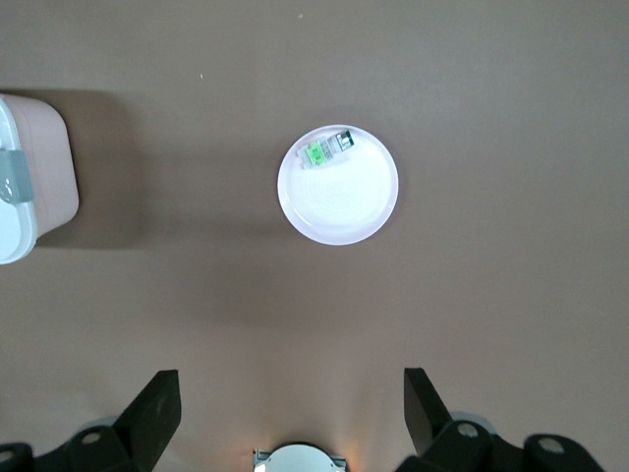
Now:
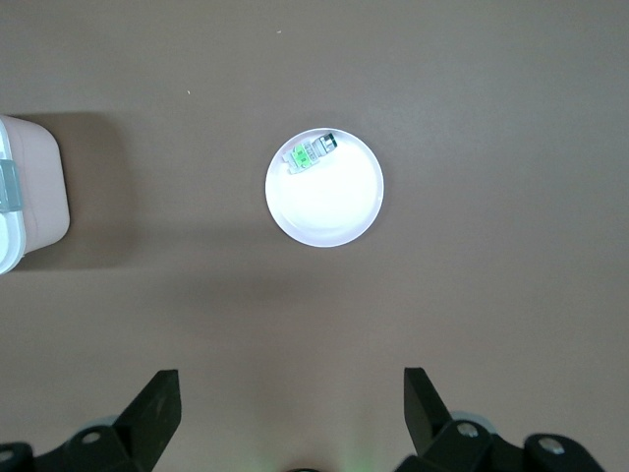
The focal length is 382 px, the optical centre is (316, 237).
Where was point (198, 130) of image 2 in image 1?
[210, 117]
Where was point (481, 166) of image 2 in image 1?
[499, 173]
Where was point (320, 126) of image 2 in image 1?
[338, 122]
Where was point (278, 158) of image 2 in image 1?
[292, 154]
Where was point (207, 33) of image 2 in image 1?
[223, 13]
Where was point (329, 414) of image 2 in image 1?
[327, 397]
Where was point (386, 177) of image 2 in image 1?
[401, 178]
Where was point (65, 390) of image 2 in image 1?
[77, 359]
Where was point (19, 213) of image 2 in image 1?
[29, 204]
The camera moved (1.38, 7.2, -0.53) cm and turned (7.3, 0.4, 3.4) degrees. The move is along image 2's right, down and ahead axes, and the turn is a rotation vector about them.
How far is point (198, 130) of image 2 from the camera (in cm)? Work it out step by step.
Same point in image 1: (210, 117)
Lens distortion: small
With the camera's turn undone = (210, 117) rotated by (-7.3, -0.4, -3.4) degrees = (205, 175)
Shift in y = 175 - 130 = 45 px
Pixels from centre = 175 - 237 = -62 px
Depth = (focal length * move down - pixels from centre * move ahead) / shift = (382 * 7.2 - (-62) * (-0.53)) / 45 = (2750.4 - 32.86) / 45 = 2717.54 / 45 = 60.4 cm
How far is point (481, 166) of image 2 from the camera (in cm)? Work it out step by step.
Same point in image 1: (499, 173)
Lens distortion: small
With the camera's turn undone = (499, 173) rotated by (-7.3, -0.4, -3.4) degrees = (490, 212)
Shift in y = 212 - 166 = 46 px
Pixels from centre = 212 - 237 = -25 px
Depth = (focal length * move down - pixels from centre * move ahead) / shift = (382 * 7.2 - (-25) * (-0.53)) / 46 = (2750.4 - 13.25) / 46 = 2737.15 / 46 = 59.5 cm
